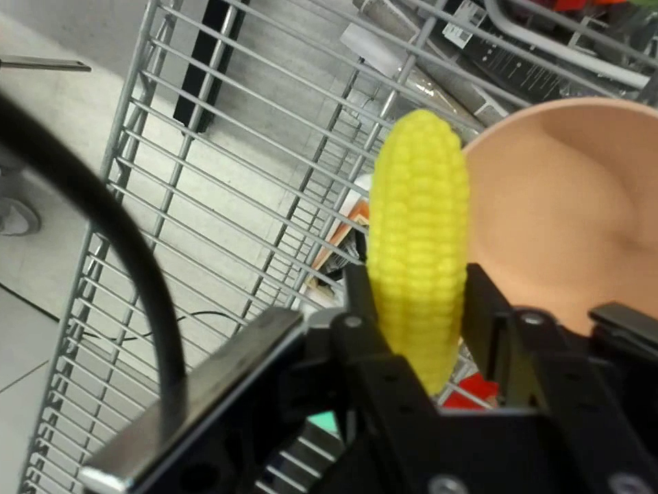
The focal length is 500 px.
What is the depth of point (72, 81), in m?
1.157
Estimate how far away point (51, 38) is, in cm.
113.9
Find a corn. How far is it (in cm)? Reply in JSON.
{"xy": [418, 206], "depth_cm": 14.6}
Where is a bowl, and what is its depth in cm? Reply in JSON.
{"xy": [569, 213], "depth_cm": 25.5}
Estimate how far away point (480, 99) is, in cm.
76.4
